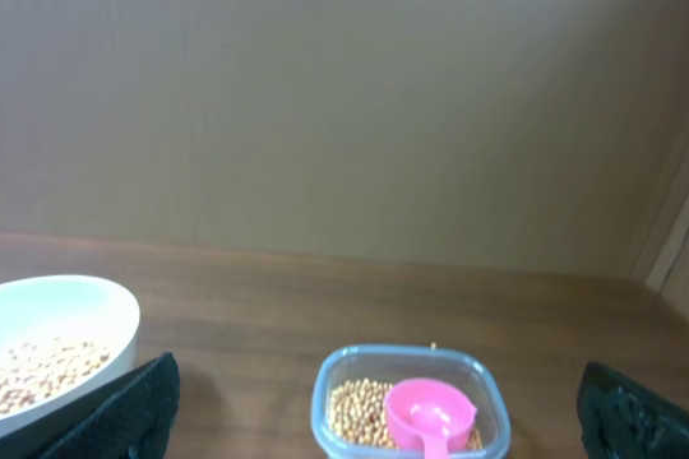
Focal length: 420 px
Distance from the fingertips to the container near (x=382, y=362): 31.6 cm.
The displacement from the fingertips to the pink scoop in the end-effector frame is 4.4 cm to the right, 22.8 cm down and 19.5 cm forward.
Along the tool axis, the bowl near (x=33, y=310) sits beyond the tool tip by 24.1 cm.
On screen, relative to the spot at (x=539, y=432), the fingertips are higher.
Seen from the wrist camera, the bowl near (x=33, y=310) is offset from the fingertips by 32.4 cm to the left.
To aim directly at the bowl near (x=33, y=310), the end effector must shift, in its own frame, down.
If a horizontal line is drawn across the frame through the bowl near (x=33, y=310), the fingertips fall below it.
